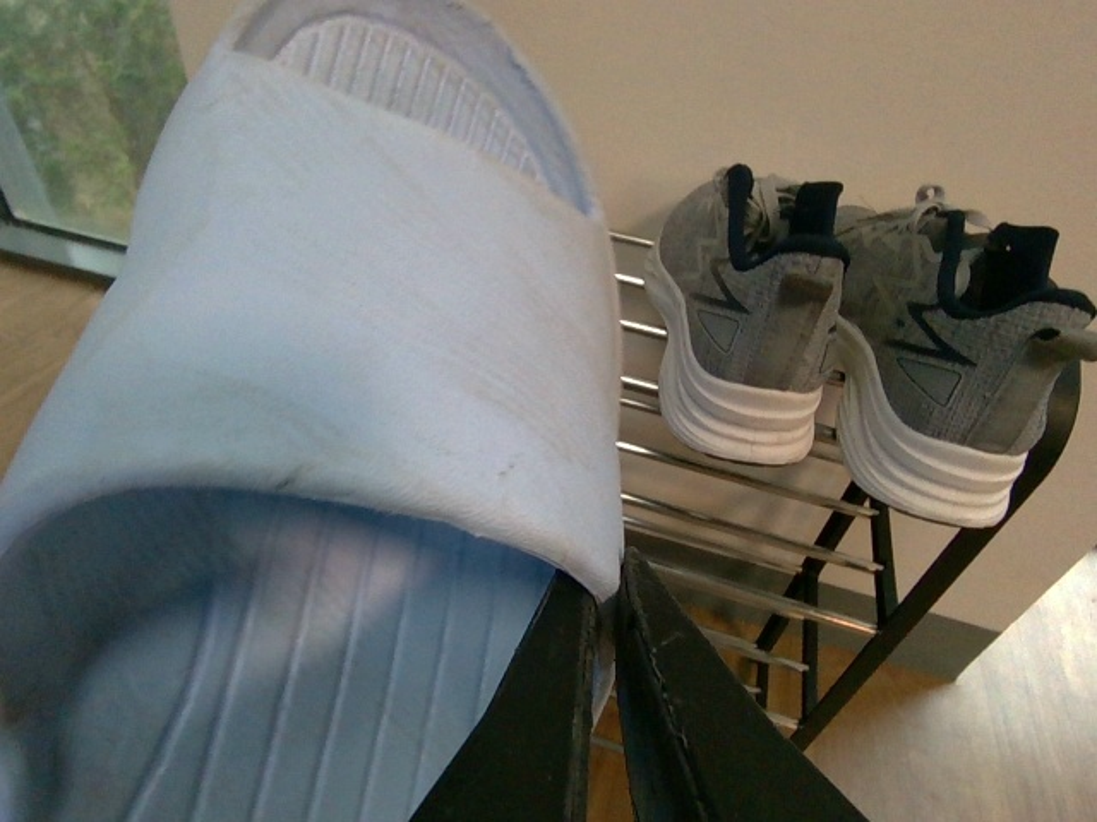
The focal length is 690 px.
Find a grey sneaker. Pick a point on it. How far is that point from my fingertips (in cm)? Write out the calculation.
Where the fingertips would meet: pixel (602, 572), depth ~ 10.0 cm
Grey sneaker: pixel (957, 333), depth ~ 29.9 cm
Forward = object depth - fingertip depth = 29.9 - 10.0 = 19.9 cm
Right of the fingertips ~ 17.2 cm
Down from the fingertips ~ -6.0 cm
Distance = sqrt(forward**2 + right**2 + down**2) = sqrt(19.9**2 + 17.2**2 + (-6.0)**2) = 27.0 cm
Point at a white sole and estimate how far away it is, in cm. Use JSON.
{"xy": [950, 483], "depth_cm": 31.5}
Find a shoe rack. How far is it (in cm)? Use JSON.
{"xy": [751, 512], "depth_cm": 71.9}
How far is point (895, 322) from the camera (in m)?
0.323
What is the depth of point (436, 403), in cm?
8.1
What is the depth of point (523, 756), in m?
0.062
